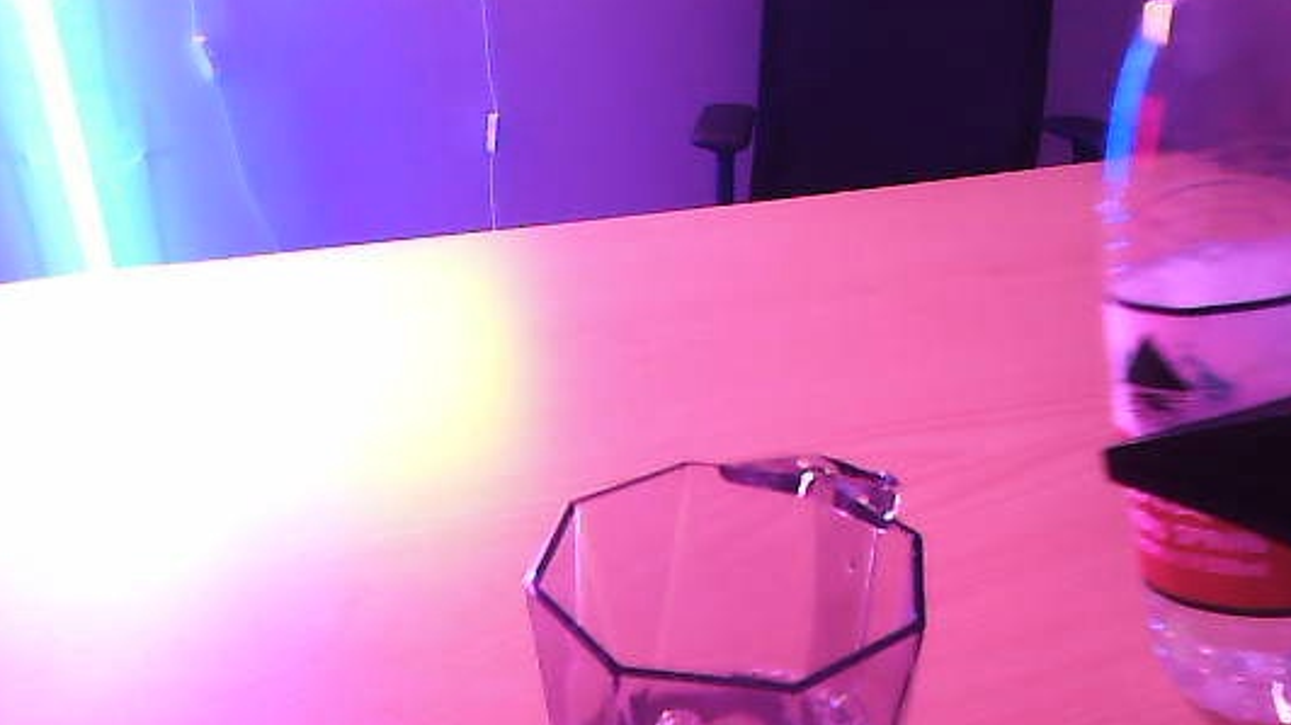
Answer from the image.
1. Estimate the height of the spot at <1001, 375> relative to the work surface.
about 0.0 centimeters
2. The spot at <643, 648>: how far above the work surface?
about 5.7 centimeters
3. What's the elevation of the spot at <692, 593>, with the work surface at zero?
about 7.1 centimeters
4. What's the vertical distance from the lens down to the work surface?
about 23.1 centimeters
